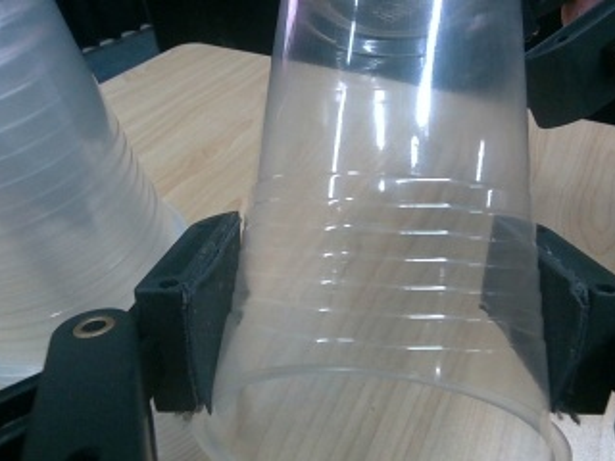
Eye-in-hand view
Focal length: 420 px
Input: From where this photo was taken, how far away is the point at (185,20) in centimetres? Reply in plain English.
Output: Close to 133.9 centimetres.
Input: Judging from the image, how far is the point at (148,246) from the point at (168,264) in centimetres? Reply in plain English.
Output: Best guess: 3.8 centimetres.
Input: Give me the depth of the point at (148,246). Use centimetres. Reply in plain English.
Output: Around 11.6 centimetres.
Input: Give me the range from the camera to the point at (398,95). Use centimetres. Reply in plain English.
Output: Estimated at 8.5 centimetres.
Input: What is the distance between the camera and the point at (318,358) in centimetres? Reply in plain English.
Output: 7.7 centimetres.
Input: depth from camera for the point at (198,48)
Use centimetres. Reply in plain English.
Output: Maybe 51.0 centimetres.
